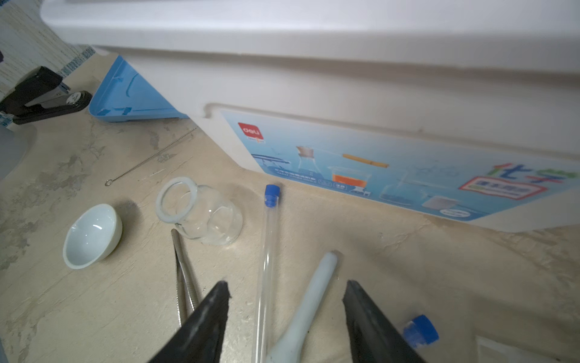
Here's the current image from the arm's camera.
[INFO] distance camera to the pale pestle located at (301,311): 17.1 centimetres.
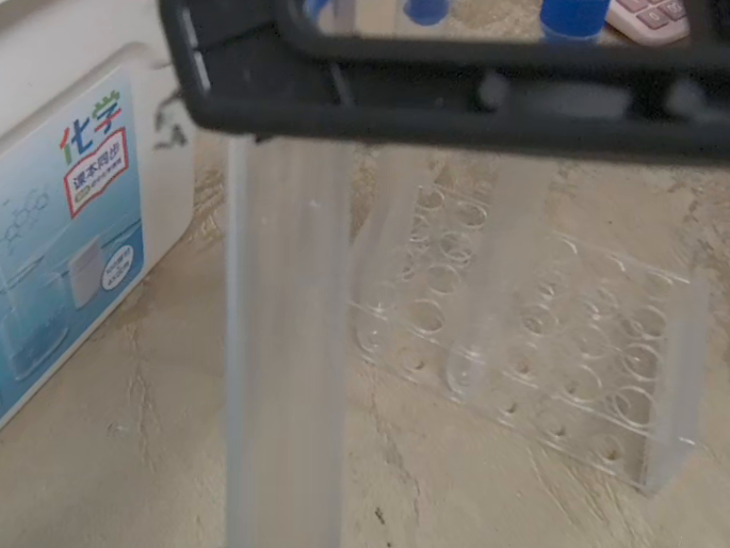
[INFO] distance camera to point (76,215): 22.8 centimetres.
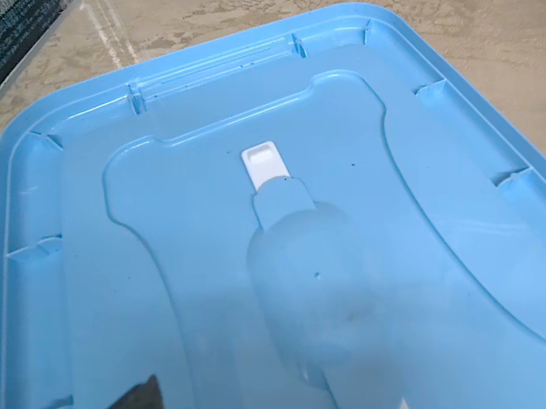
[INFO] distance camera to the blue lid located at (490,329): 15.3 centimetres.
